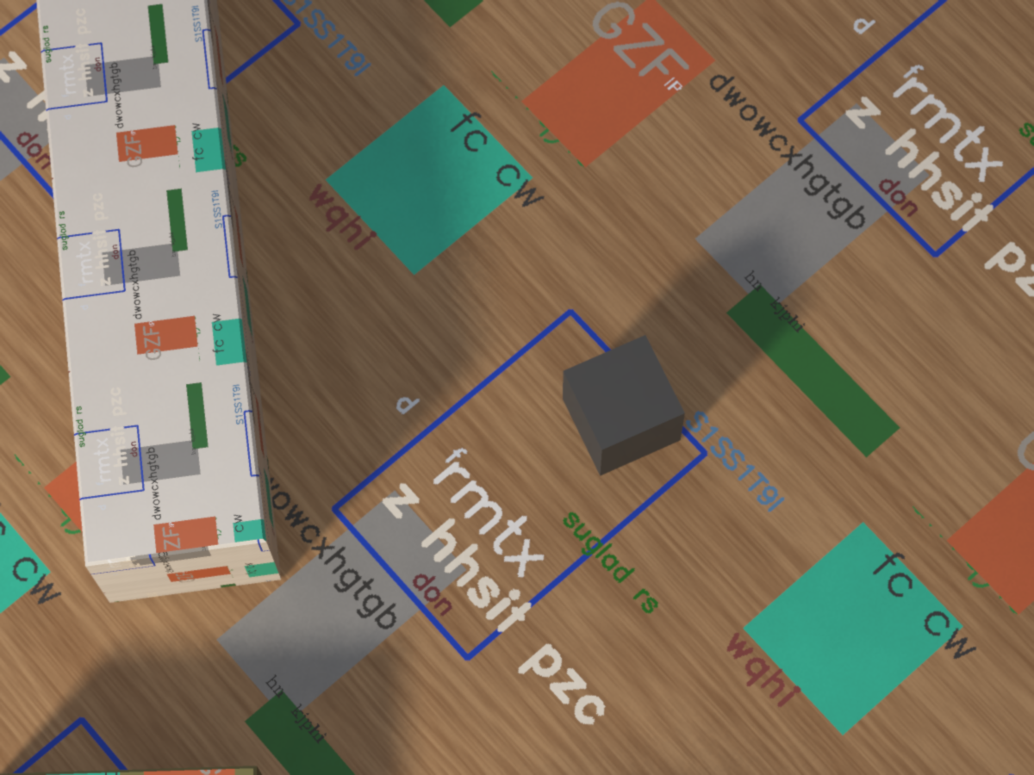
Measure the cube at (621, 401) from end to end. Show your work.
True size ≈ 3.2 cm
Opposite edges: (600, 354), (645, 454)
Size in the image = sqrt((645 - 600)^2 + (454 - 354)^2) = 110 px
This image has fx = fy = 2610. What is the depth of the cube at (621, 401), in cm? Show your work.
Distance from the camera = focal length * true size / size in the image = 2610 * 3.2 / 110 = 75.9 cm
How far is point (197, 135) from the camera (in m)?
0.724
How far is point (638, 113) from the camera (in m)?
0.770
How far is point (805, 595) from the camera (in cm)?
72.4
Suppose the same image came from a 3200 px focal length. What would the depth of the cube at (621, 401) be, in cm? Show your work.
Distance from the camera = focal length * true size / size in the image = 3200 * 3.2 / 110 = 93.1 cm
